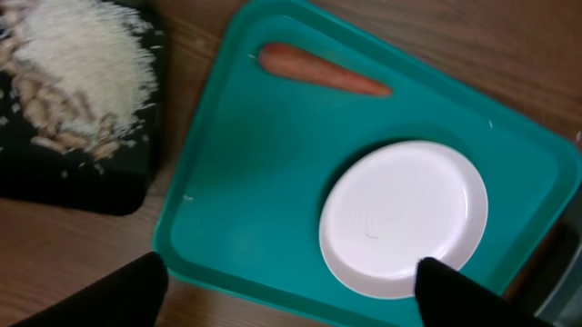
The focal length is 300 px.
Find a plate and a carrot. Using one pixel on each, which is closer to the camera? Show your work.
Plate: pixel (406, 207), depth ≈ 33.1 cm
Carrot: pixel (287, 62), depth ≈ 25.6 cm
Comparison: 25.6 < 33.1
Closer to the camera: carrot
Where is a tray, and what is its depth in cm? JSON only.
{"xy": [282, 131], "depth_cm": 29.5}
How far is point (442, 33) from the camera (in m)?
0.282
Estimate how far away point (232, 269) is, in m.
0.337
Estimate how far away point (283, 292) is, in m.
0.352
